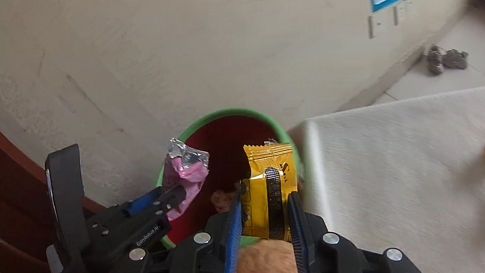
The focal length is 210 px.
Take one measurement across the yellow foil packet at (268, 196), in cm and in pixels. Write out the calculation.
Real size ≈ 5.7 cm
Opposite edges: (266, 238), (271, 144)
Size in the image = √((271 − 266)² + (238 − 144)²) = 94 px
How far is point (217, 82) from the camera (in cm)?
46.9
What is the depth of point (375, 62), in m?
0.70
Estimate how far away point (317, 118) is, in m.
0.31
